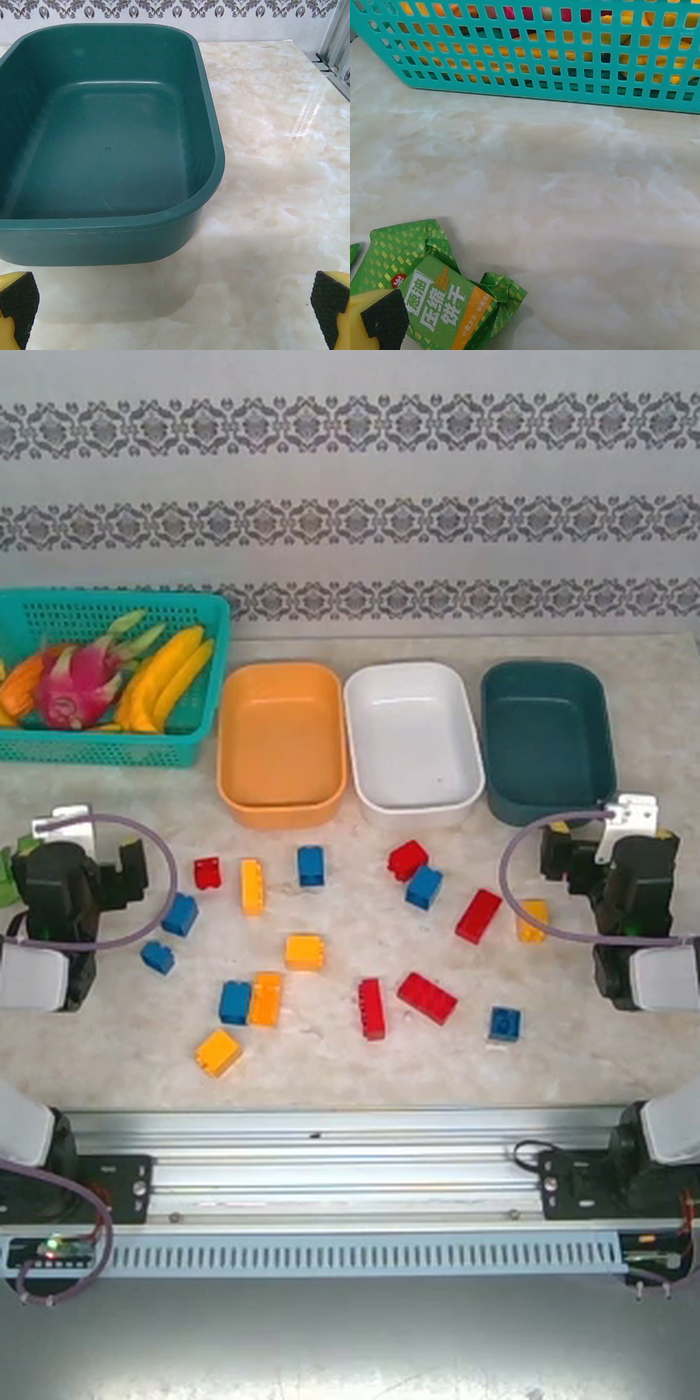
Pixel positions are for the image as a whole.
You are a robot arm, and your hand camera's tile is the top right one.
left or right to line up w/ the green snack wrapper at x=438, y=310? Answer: Left
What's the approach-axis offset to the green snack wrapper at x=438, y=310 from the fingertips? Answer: 3.1 cm
